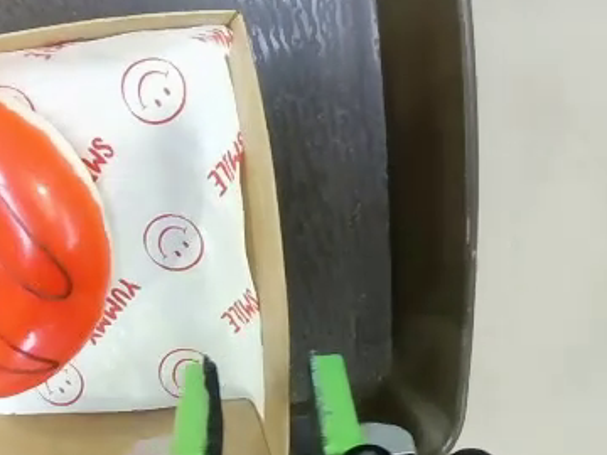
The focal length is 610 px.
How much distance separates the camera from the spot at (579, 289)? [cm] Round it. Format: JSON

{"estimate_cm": 47}

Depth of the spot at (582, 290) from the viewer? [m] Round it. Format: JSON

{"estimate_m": 0.48}

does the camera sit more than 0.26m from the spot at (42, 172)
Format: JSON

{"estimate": false}

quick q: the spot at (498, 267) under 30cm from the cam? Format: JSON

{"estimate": false}

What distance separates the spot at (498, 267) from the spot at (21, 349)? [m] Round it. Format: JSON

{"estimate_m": 0.39}

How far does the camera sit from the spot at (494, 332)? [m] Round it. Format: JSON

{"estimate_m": 0.48}

